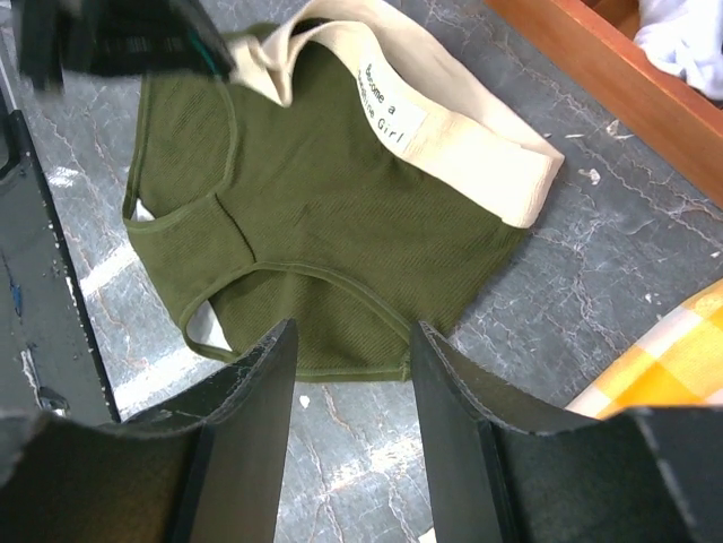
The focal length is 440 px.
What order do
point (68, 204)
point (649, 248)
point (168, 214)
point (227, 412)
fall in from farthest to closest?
1. point (68, 204)
2. point (168, 214)
3. point (649, 248)
4. point (227, 412)

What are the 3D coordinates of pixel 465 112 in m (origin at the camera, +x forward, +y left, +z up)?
(0.239, -0.058, 0.087)

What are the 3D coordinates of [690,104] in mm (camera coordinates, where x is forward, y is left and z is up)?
(164, -125, 63)

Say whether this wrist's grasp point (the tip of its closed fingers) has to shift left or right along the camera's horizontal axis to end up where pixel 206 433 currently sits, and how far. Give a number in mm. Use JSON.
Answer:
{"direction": "left", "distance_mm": 20}

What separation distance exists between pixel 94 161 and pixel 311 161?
20.1cm

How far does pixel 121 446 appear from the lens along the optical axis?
42 mm

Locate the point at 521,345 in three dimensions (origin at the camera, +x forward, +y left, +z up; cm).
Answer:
(22.7, -8.3, -3.8)

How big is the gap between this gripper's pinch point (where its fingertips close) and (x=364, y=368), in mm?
112

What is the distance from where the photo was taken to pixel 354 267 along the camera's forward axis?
262 mm

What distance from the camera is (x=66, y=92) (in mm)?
375

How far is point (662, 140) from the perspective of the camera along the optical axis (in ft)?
0.65

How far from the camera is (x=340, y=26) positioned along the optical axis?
247 mm

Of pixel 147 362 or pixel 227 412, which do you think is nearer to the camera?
pixel 227 412

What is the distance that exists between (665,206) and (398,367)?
15.5cm

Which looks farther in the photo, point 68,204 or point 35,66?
point 68,204

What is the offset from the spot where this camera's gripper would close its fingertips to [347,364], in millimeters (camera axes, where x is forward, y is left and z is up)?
(109, 5, -33)

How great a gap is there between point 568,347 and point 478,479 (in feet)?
0.56

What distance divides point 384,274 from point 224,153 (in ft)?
0.47

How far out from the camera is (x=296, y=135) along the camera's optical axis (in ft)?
0.93

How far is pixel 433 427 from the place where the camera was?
10.8cm

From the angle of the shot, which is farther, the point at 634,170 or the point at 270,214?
the point at 270,214

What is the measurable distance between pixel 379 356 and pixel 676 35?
0.20 m

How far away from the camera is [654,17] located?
18.1 cm

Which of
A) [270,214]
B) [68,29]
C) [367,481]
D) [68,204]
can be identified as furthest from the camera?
[68,204]

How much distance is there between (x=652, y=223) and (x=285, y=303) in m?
0.20

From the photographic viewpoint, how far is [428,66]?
245mm

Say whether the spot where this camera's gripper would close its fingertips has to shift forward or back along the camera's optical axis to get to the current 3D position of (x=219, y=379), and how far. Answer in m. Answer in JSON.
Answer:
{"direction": "back", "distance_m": 0.053}
